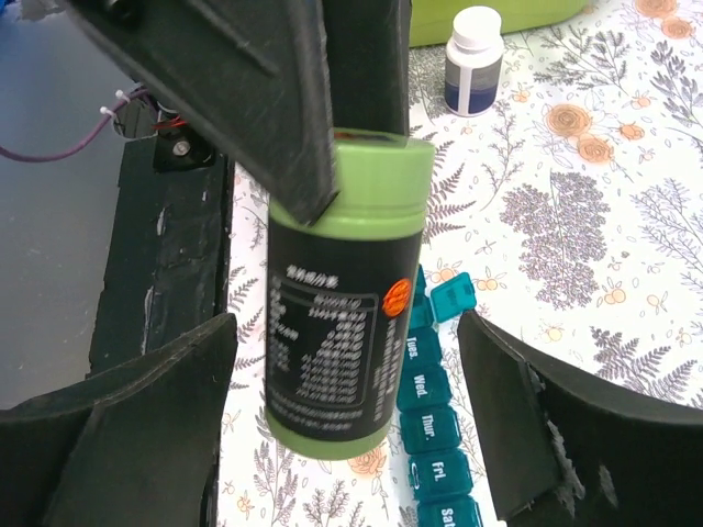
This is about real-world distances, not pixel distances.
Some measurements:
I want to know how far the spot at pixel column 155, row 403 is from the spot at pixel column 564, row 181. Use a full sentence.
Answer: Between the spot at pixel column 155, row 403 and the spot at pixel column 564, row 181, the distance is 38.6 cm.
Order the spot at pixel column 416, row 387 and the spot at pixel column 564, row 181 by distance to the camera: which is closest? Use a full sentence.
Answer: Weighing the spot at pixel column 416, row 387 against the spot at pixel column 564, row 181 for camera distance, the nearer is the spot at pixel column 416, row 387.
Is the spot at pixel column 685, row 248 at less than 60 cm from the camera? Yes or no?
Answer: Yes.
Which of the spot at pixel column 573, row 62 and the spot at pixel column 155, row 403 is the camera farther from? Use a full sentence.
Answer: From the camera's viewpoint, the farther of the spot at pixel column 573, row 62 and the spot at pixel column 155, row 403 is the spot at pixel column 573, row 62.
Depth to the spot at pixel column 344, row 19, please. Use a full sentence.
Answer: From the lens, the spot at pixel column 344, row 19 is about 15.1 cm away.
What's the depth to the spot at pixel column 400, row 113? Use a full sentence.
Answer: The camera is separated from the spot at pixel column 400, row 113 by 14.9 cm.
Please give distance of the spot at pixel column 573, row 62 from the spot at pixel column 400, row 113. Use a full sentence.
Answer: The straight-line distance between the spot at pixel column 573, row 62 and the spot at pixel column 400, row 113 is 38.7 cm.
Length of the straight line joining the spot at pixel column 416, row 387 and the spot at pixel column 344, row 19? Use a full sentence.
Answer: A straight line from the spot at pixel column 416, row 387 to the spot at pixel column 344, row 19 would be 23.8 cm long.
